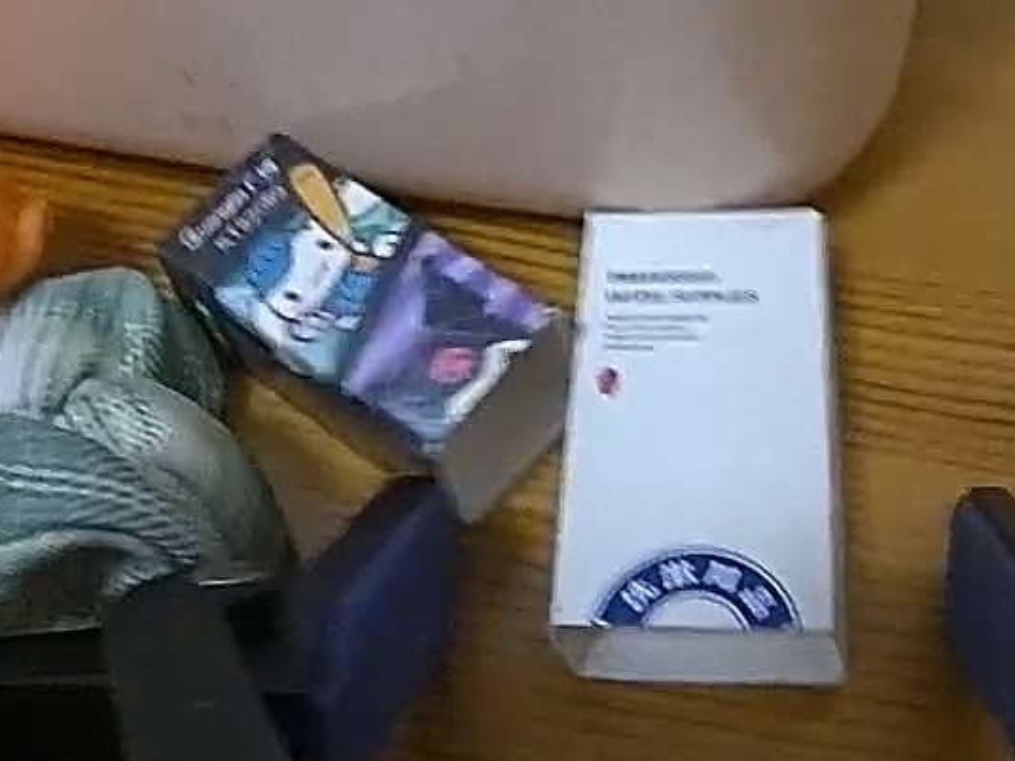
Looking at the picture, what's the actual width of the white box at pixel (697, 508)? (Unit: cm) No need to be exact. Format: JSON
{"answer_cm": 3}

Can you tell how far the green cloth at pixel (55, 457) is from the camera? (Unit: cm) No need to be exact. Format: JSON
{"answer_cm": 13}

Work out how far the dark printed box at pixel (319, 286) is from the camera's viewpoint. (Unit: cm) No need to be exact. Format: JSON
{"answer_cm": 17}

